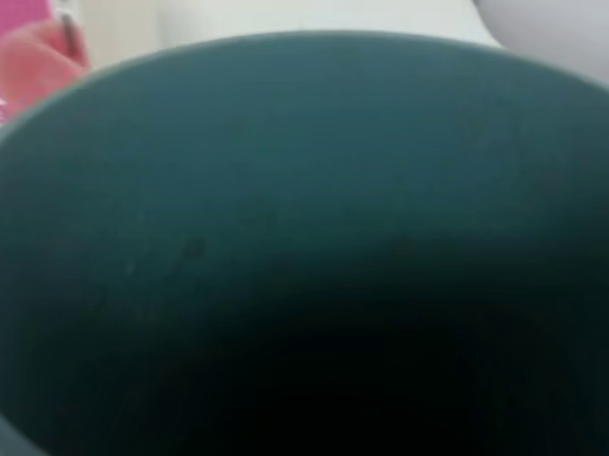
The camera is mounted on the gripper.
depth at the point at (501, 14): 34 cm
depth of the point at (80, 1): 18 cm
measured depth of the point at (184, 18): 32 cm
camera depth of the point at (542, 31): 33 cm
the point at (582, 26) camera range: 31 cm
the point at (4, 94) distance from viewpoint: 20 cm
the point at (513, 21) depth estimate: 34 cm
